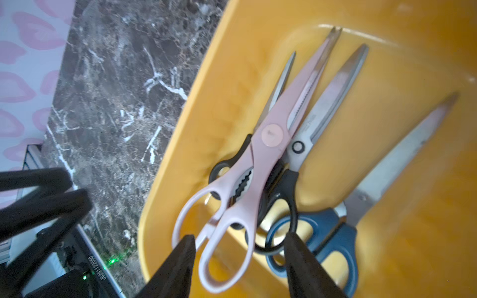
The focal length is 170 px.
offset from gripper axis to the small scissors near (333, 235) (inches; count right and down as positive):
+2.9, +1.0
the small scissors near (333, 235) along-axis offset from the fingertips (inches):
1.0
